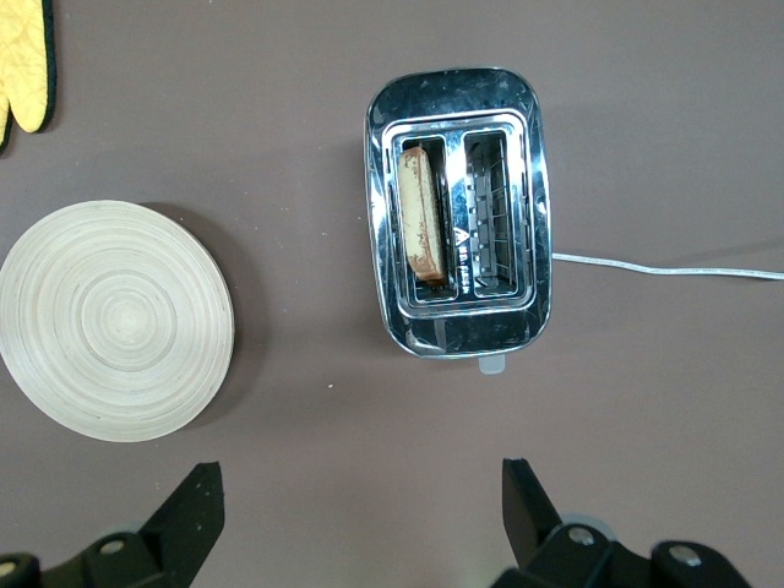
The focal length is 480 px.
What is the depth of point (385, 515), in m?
0.632
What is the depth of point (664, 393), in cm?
59.7
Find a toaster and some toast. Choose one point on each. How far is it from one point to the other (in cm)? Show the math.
Toaster: pixel (461, 98), depth ~ 39.1 cm
Toast: pixel (418, 232), depth ~ 39.9 cm
Offset across the image ~ 11.5 cm
Depth offset = 39.9 - 39.1 = 0.8 cm
Straight-line distance = sqrt(offset across the image**2 + depth offset**2) = sqrt(11.5**2 + 0.8**2) = 11.5 cm
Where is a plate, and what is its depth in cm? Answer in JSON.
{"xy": [118, 320], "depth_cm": 60.8}
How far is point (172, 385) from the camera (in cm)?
60.4
